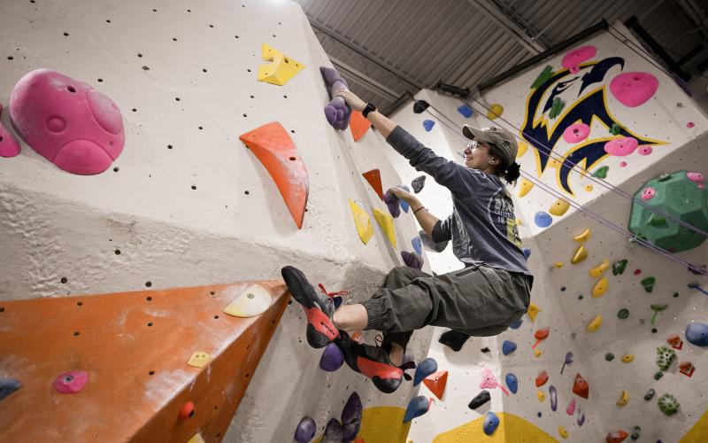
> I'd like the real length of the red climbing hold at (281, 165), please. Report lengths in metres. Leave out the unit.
0.35
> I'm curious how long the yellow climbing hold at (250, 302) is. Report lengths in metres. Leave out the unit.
0.13
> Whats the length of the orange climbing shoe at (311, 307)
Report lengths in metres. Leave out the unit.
0.24
